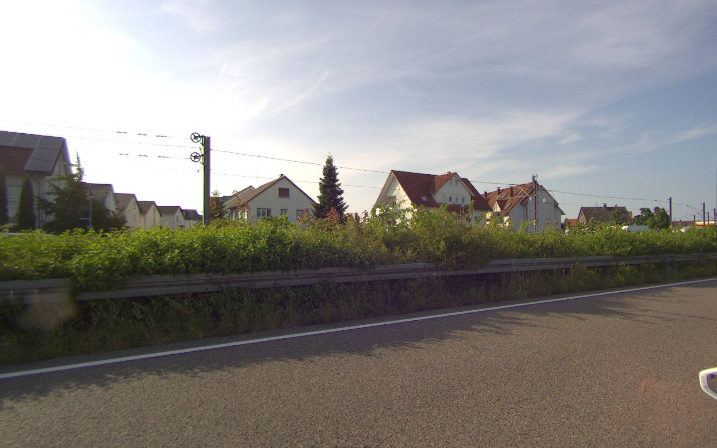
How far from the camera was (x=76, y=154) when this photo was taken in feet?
97.4

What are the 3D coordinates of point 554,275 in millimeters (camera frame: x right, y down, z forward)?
(5035, 1216, 9587)

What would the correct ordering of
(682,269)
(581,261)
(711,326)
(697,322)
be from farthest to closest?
(682,269)
(581,261)
(697,322)
(711,326)

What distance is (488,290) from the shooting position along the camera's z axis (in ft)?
26.7

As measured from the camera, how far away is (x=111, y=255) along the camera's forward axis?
4.93 m

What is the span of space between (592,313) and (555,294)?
172 centimetres

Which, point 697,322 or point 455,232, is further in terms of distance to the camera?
point 455,232

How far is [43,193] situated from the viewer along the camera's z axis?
3179 cm

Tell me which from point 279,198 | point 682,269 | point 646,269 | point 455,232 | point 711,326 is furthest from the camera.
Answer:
point 279,198

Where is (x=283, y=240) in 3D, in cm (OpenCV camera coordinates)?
(-134, 24, 638)

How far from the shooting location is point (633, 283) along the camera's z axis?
10280 mm

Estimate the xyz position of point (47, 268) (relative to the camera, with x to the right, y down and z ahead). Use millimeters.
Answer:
(-3989, 511, 4676)

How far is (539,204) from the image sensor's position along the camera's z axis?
2604 inches

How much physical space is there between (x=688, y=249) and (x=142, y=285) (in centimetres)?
1827

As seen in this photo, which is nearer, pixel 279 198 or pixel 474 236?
pixel 474 236

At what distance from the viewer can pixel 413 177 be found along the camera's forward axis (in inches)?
2217

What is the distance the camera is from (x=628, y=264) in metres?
12.1

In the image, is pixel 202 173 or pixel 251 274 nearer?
pixel 251 274

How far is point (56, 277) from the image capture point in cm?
464

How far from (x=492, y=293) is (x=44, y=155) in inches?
1576

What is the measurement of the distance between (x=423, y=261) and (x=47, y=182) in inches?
1546

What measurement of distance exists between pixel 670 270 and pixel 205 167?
22.0 metres

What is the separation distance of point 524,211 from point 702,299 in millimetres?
62020
